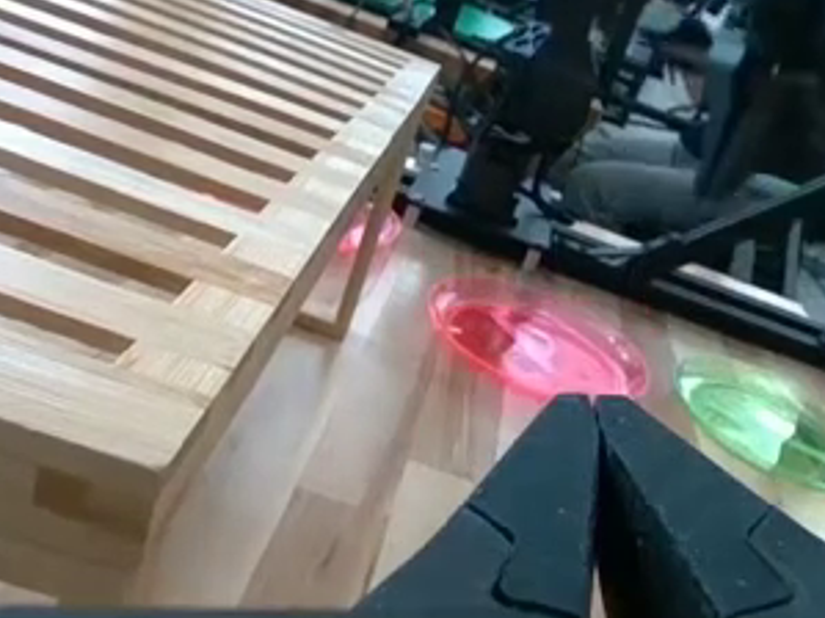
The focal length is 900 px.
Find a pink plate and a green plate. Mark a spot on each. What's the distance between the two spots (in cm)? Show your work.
Pink plate: at (522, 337), depth ≈ 64.9 cm
Green plate: at (784, 434), depth ≈ 65.6 cm
Difference across the image ≈ 20.5 cm
Depth difference = 65.6 - 64.9 = 0.7 cm
Straight-line distance = √(difference across the image² + depth difference²) = √(20.5² + 0.7²) = 20.5 cm
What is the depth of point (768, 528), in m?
0.07
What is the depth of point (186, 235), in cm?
20.6
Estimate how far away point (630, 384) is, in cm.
64.2
